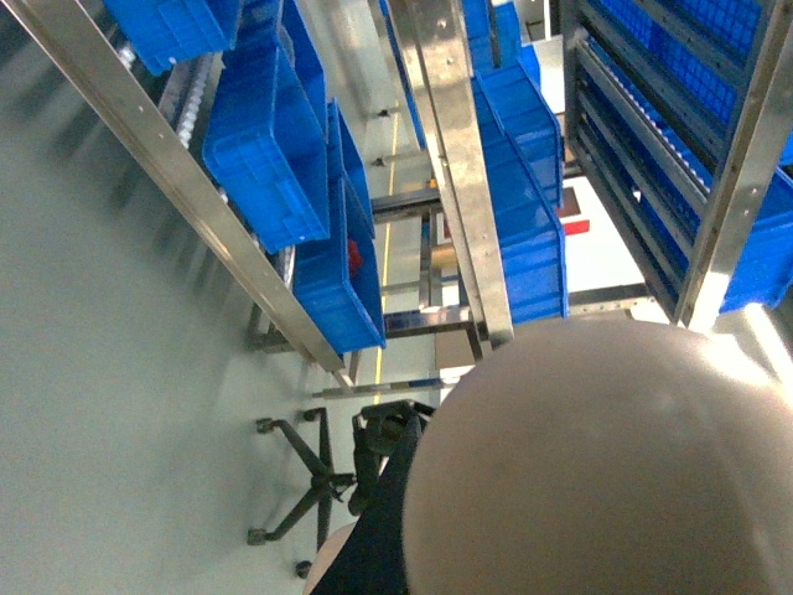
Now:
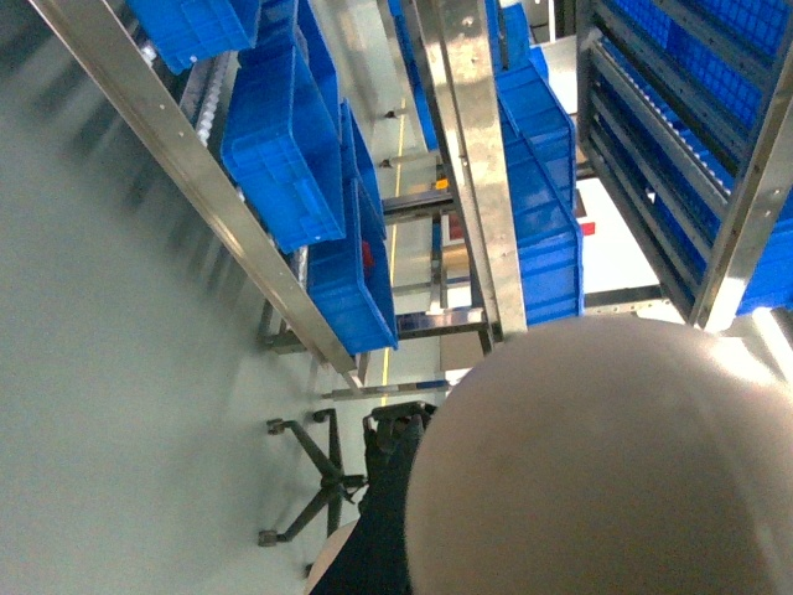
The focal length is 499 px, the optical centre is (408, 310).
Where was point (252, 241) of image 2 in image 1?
[236, 242]
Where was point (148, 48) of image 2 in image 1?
[126, 51]
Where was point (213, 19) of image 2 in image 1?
[192, 21]
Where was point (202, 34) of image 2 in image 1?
[181, 36]
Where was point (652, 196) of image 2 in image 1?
[637, 195]
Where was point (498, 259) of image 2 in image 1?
[481, 258]
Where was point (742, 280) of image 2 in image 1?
[724, 278]
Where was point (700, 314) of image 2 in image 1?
[684, 312]
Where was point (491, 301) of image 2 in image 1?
[476, 300]
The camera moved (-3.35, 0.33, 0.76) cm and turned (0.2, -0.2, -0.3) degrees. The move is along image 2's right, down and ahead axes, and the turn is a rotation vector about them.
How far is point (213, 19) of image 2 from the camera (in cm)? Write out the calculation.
In image 1: (192, 21)
Lens distortion: small
Corrected for the turn = (192, 21) rotated by (-0.2, 0.2, 0.3) degrees = (196, 23)
Shift in x = 196 - 213 = -17 px
Pixels from centre = 196 - 408 = -212 px
Depth = (focal length · move right - pixels from centre · move ahead) / shift = (499 · (-3.35) - (-212) · 0.76) / (-17) = (-1671.65 - (-161.12)) / (-17) = -1510.53 / (-17) = 88.9 cm
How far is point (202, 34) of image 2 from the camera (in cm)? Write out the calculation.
In image 1: (181, 36)
Lens distortion: small
Corrected for the turn = (181, 36) rotated by (-0.2, 0.2, 0.3) degrees = (185, 38)
Shift in x = 185 - 202 = -17 px
Pixels from centre = 185 - 408 = -223 px
Depth = (focal length · move right - pixels from centre · move ahead) / shift = (499 · (-3.35) - (-223) · 0.76) / (-17) = (-1671.65 - (-169.48)) / (-17) = -1502.17 / (-17) = 88.4 cm
